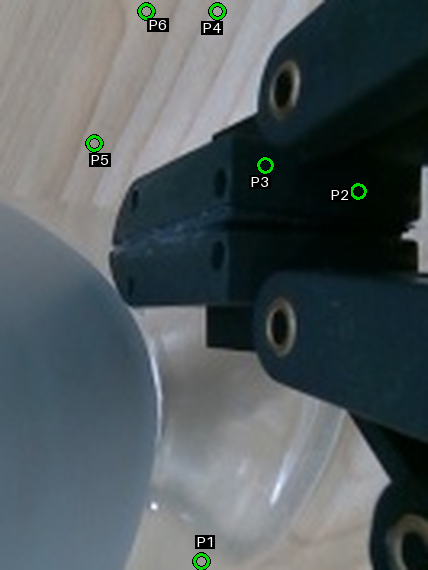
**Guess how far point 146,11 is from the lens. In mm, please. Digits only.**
183

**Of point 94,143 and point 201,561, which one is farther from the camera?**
point 94,143

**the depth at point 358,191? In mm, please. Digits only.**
82

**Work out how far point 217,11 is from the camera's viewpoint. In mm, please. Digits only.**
170

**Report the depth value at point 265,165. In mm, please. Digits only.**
79

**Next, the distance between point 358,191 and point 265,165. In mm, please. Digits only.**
11

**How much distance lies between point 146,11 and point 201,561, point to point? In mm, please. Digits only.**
140

